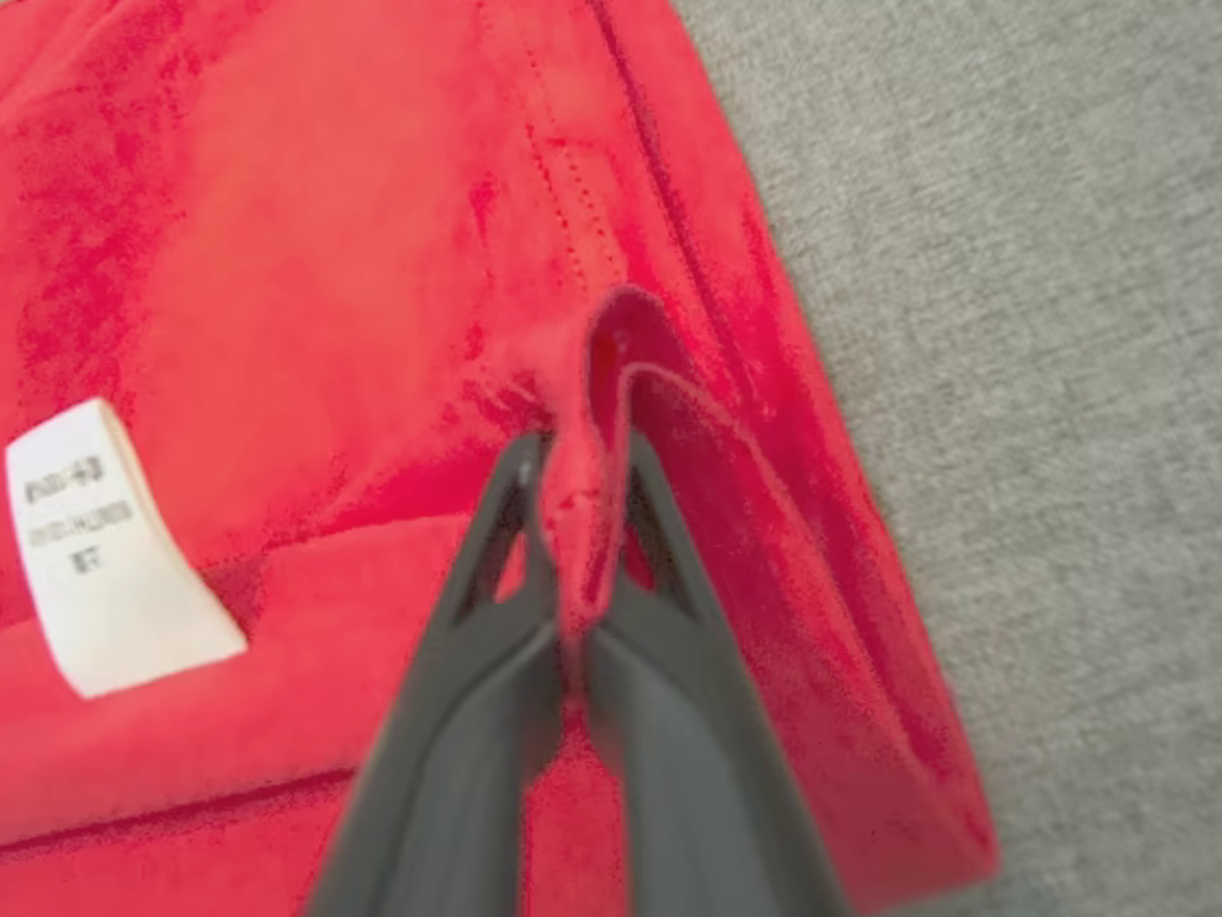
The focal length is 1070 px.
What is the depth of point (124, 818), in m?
0.134
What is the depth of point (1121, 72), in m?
0.127
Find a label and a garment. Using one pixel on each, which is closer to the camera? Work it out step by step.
Label: at (135, 619), depth ≈ 11.9 cm
Garment: at (308, 197), depth ≈ 16.9 cm
Compare the depths: 11.9 < 16.9
Answer: label
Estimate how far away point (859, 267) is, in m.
0.134
